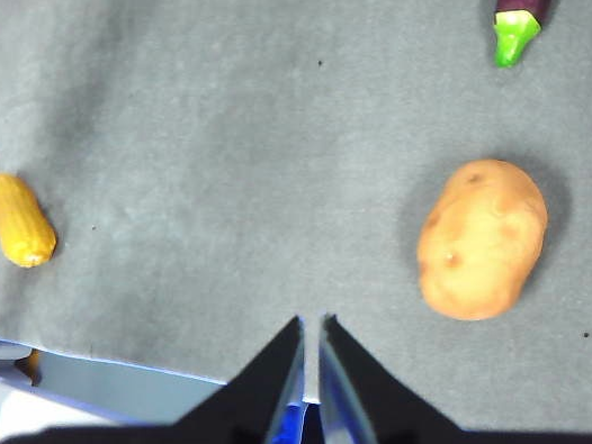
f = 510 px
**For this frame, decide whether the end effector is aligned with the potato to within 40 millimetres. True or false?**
False

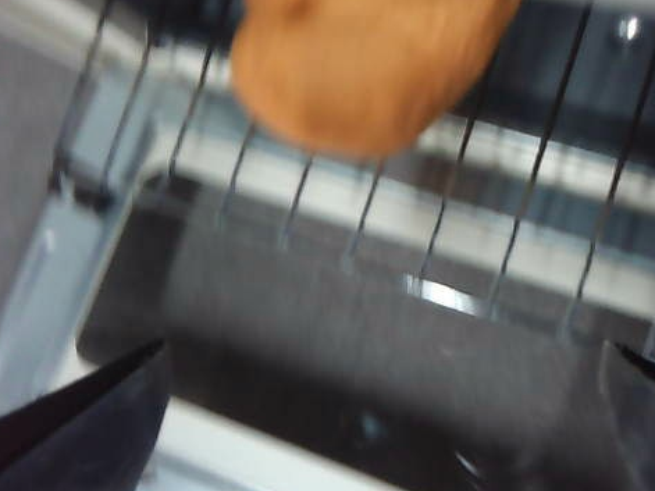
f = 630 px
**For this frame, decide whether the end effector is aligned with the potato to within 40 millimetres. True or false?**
False

